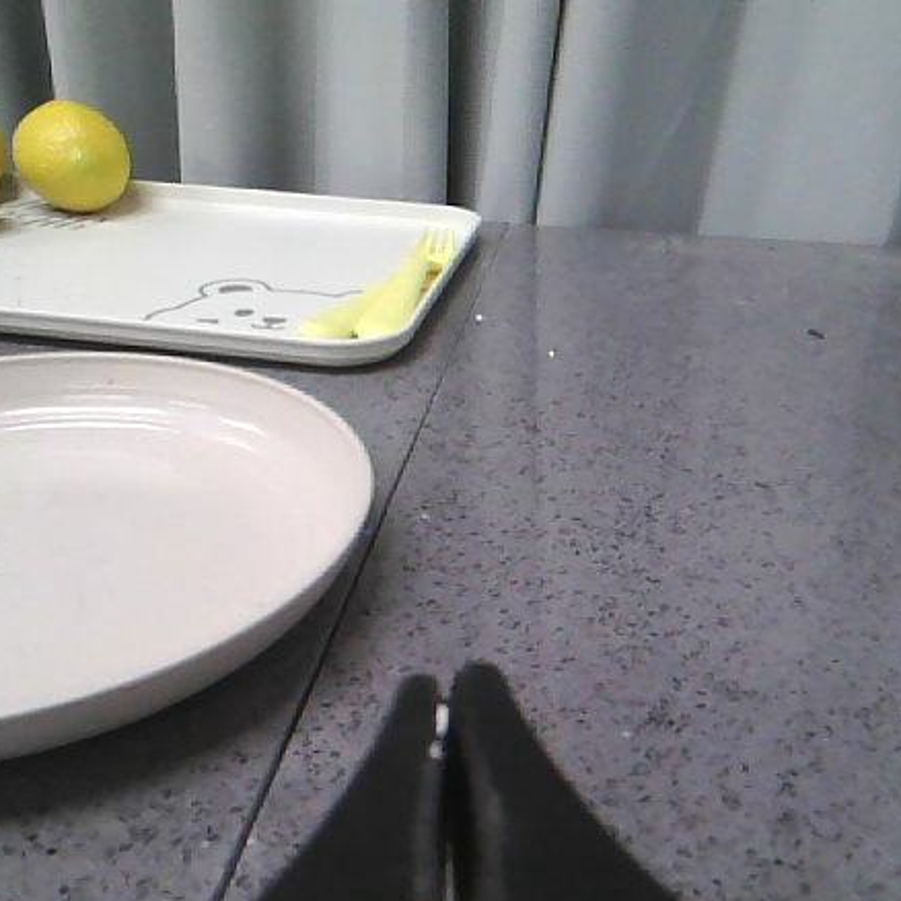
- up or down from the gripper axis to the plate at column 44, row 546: down
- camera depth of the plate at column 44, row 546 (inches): 11.3
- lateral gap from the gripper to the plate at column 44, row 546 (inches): 4.6 to the left
